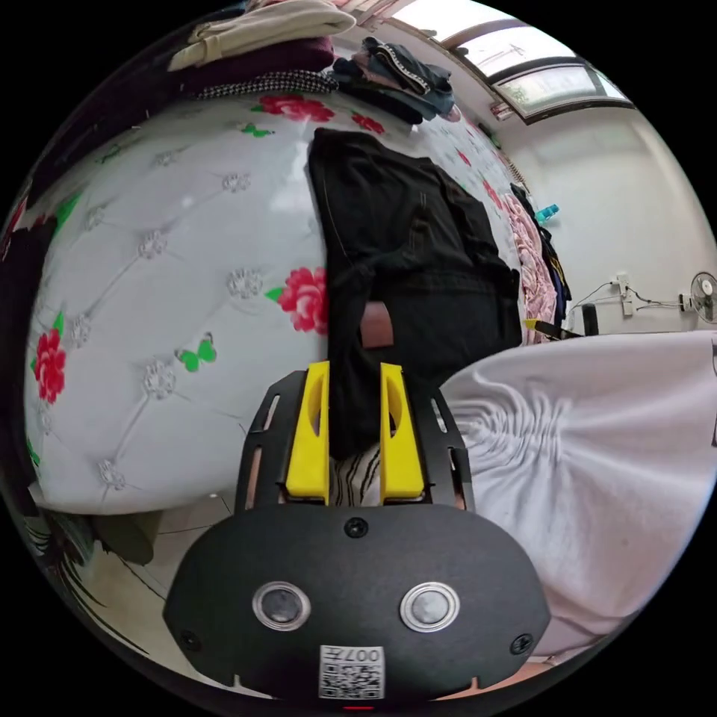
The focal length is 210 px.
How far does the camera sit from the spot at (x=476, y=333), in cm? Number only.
32.7
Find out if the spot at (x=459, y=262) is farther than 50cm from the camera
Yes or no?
No
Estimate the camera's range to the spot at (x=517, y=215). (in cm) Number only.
60.4
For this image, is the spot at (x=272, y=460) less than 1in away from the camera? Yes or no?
No
